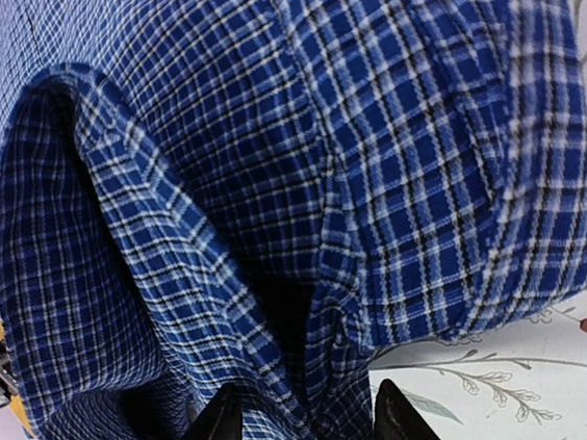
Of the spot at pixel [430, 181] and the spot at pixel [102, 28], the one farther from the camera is the spot at pixel [102, 28].
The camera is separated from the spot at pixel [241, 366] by 0.082 metres.
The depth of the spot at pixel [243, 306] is 0.074 metres.
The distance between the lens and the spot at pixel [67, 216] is 0.080 metres.
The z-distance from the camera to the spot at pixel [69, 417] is 0.083 metres.
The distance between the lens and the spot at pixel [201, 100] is 0.090 metres.
